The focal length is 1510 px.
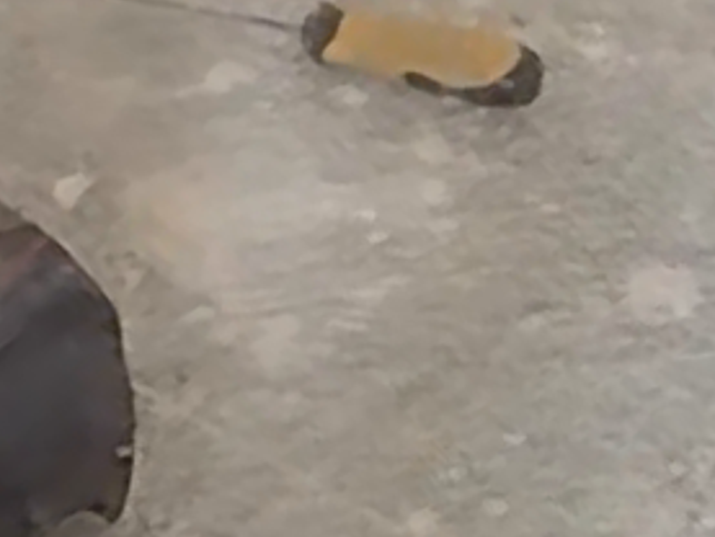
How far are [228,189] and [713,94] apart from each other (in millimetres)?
215

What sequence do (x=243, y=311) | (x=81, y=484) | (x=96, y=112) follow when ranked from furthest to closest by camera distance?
(x=96, y=112)
(x=243, y=311)
(x=81, y=484)

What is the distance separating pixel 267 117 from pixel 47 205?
0.100 meters

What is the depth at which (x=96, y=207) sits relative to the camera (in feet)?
2.134

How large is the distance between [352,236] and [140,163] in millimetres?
100

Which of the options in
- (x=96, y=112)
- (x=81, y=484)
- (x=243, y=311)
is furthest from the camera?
(x=96, y=112)

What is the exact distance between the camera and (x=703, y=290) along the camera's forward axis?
1.974ft

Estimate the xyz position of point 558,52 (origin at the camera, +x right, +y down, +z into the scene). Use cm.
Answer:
(9.0, -9.6, 66.8)

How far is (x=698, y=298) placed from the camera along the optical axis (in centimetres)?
60.0

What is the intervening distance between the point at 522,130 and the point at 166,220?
0.156 m

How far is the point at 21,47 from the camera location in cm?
70.3

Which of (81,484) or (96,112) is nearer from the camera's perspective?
(81,484)

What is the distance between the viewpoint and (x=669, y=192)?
62.9 cm

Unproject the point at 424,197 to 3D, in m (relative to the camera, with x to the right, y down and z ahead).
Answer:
(0.028, -0.030, 0.640)

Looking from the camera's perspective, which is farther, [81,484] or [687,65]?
[687,65]

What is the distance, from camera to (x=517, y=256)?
0.621m

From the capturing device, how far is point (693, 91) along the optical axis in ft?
2.147

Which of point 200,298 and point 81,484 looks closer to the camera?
point 81,484

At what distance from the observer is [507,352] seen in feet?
1.955

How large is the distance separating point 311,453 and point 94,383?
0.278ft

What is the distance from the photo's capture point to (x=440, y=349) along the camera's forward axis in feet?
1.967

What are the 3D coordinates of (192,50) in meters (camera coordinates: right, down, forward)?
(-0.074, -0.099, 0.693)

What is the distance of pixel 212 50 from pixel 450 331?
0.603 ft
